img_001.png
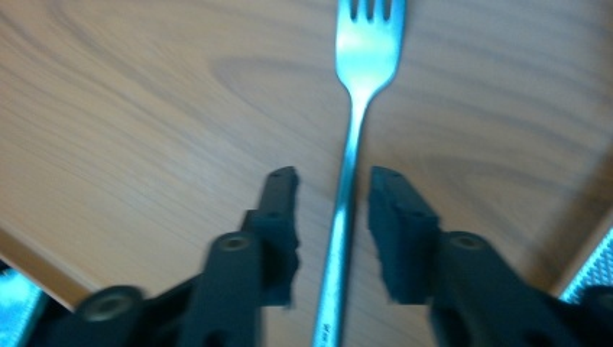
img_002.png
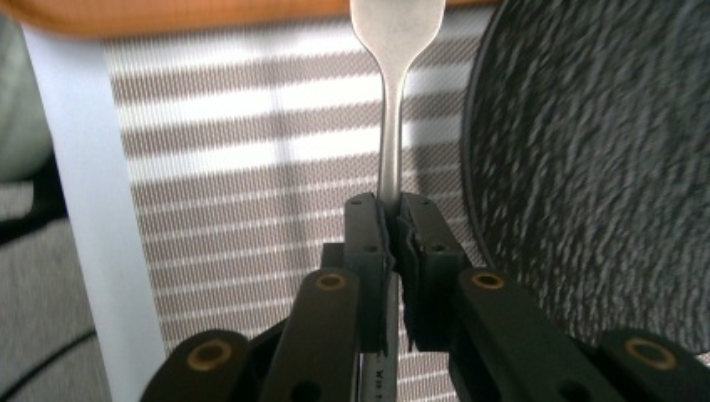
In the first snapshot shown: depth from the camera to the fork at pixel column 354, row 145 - 12.2 cm.
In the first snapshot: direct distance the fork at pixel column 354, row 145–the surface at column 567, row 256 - 8.2 cm.
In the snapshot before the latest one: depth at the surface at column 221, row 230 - 14.8 cm.
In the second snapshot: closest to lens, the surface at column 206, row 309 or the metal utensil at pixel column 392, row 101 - The metal utensil at pixel column 392, row 101.
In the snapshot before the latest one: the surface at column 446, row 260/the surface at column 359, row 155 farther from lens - The surface at column 359, row 155.
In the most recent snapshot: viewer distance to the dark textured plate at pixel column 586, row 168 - 16.5 cm.
